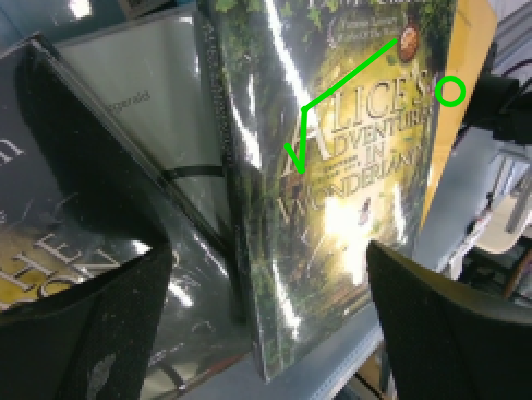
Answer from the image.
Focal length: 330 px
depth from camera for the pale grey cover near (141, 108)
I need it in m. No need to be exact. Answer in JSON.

{"result_m": 0.13}

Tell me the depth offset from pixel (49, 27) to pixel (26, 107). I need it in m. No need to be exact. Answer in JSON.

{"result_m": -0.03}

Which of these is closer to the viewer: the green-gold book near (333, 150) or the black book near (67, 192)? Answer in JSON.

{"result": "black book"}

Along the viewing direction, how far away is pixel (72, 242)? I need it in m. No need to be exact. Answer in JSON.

{"result_m": 0.13}

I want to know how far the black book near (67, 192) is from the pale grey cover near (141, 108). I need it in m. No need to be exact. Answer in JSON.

{"result_m": 0.04}

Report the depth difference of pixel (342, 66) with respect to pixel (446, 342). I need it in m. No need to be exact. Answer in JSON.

{"result_m": 0.06}

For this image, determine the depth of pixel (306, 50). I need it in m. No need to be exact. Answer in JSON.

{"result_m": 0.13}

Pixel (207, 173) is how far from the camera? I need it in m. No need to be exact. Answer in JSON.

{"result_m": 0.16}

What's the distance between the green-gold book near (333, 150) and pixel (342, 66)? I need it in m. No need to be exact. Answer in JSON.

{"result_m": 0.04}

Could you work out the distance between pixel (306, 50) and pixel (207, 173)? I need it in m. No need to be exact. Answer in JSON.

{"result_m": 0.07}

